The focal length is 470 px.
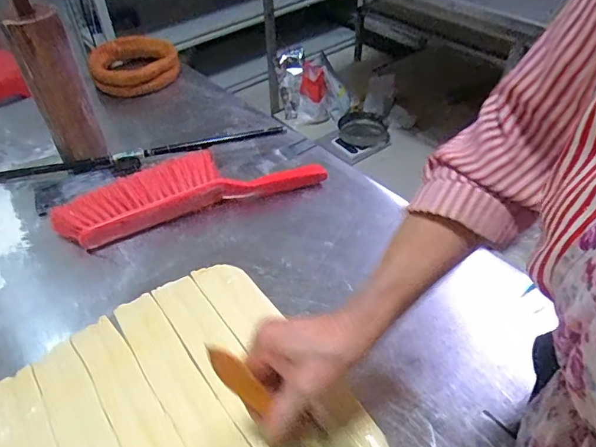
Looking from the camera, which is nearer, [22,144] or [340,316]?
[340,316]

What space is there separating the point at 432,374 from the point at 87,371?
372 mm

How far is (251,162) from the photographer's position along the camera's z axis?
782 millimetres

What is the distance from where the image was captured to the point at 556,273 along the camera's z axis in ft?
0.853

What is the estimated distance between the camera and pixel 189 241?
0.645 m

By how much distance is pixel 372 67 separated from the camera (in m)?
2.365

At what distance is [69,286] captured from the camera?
589 millimetres

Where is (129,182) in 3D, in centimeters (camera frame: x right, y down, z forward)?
(-24.0, -5.8, 65.6)

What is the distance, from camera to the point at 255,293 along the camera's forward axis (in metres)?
0.569

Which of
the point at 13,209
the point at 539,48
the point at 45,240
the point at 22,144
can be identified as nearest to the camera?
the point at 539,48

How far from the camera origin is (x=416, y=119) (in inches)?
81.27

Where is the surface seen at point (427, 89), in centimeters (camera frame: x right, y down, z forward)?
(55.3, -57.4, 211.5)

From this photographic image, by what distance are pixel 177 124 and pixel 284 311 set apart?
0.475 m

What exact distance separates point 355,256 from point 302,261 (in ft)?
0.226

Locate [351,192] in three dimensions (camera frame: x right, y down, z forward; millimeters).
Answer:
(79, -45, 717)

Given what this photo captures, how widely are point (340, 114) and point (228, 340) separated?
175.3 centimetres

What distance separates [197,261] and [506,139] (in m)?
0.395

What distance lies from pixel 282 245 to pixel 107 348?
25.5cm

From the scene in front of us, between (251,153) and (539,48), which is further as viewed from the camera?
(251,153)

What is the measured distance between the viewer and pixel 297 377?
14.05 inches

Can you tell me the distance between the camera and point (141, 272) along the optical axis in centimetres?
61.1

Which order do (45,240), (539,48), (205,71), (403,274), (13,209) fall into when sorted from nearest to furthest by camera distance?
(539,48), (403,274), (45,240), (13,209), (205,71)

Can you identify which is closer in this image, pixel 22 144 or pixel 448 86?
pixel 22 144
